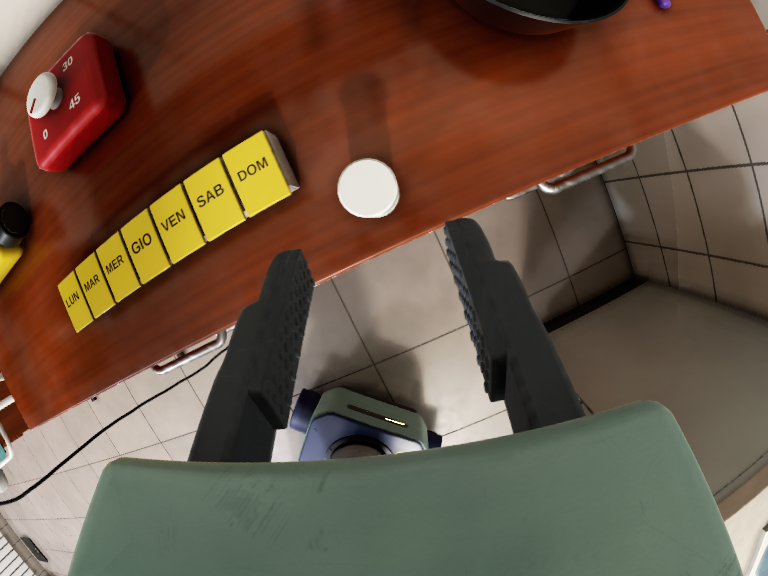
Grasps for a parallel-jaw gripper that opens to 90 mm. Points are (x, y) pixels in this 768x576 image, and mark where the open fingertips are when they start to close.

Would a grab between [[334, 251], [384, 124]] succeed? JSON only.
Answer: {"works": true}

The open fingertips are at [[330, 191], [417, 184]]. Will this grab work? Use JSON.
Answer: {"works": true}

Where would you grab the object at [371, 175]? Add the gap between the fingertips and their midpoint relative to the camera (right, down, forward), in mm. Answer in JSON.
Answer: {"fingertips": [[344, 228], [402, 156]], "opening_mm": 50, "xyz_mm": [-6, -52, 198]}

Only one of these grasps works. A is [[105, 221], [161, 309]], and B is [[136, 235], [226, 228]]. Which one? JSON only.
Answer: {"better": "A", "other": "too_narrow"}

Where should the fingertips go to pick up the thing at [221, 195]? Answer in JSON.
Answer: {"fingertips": [[143, 201], [179, 286]]}

